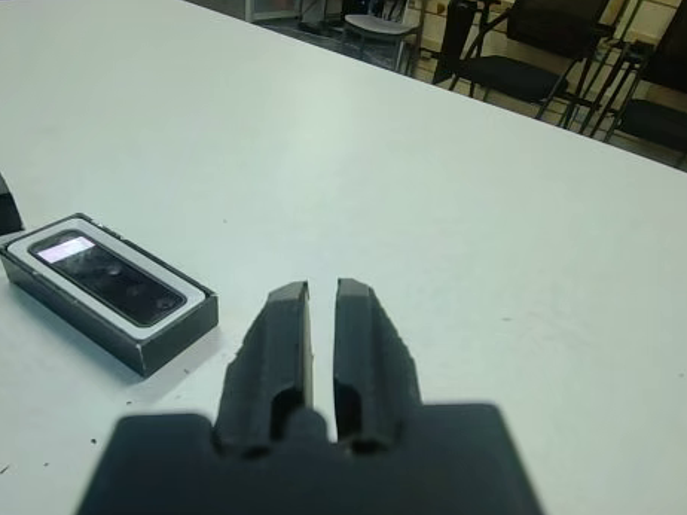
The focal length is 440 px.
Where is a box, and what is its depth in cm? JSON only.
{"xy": [144, 352], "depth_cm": 19.5}
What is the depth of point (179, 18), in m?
0.692
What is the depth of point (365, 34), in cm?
232.6
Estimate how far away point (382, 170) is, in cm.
40.4
